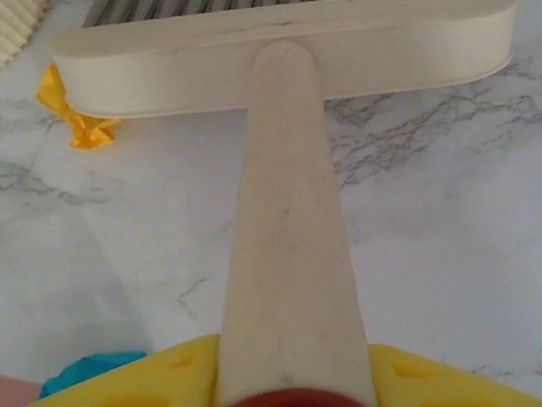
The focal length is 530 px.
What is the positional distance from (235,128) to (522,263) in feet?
0.432

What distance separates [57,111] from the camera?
0.214 metres

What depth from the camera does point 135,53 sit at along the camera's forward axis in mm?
162

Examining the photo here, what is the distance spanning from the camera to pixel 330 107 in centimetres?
22.4

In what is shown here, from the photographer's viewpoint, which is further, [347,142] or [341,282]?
[347,142]

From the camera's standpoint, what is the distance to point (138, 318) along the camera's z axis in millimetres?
217

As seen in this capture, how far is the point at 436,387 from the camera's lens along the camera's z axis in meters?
0.075

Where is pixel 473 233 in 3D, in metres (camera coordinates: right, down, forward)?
(0.084, 0.012, 0.217)

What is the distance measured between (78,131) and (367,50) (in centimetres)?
12.0

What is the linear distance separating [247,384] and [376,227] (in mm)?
151

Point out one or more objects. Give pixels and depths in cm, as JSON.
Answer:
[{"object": "cream brush", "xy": [285, 58], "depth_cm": 14.8}]

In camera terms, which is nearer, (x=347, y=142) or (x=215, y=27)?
(x=215, y=27)

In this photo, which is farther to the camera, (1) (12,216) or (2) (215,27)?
(1) (12,216)

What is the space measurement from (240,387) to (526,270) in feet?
0.584

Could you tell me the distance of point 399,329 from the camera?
0.704ft

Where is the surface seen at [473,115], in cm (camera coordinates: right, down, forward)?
(8.7, -3.8, 22.2)

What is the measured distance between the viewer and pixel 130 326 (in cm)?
21.7

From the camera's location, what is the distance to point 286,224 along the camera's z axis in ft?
0.316
